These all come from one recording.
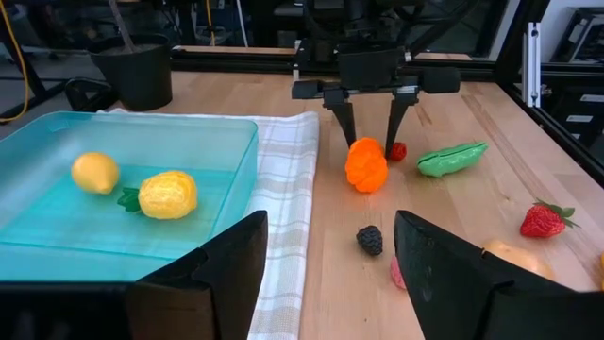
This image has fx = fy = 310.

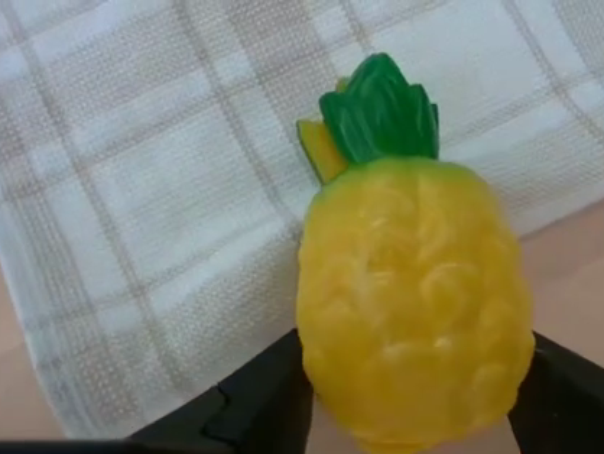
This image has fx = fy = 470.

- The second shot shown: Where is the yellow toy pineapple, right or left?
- Right.
